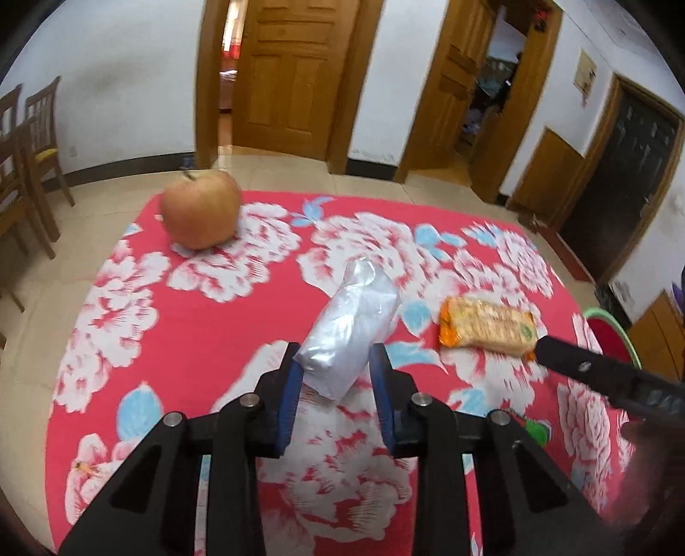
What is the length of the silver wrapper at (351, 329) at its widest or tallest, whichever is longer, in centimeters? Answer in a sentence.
The real-world length of the silver wrapper at (351, 329) comes to approximately 7.0 centimeters.
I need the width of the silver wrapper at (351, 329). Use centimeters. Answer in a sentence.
To grasp the silver wrapper at (351, 329), the gripper must open about 2.9 centimeters.
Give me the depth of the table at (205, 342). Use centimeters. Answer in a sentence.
In this image, the depth of the table at (205, 342) is roughly 14.6 centimeters.
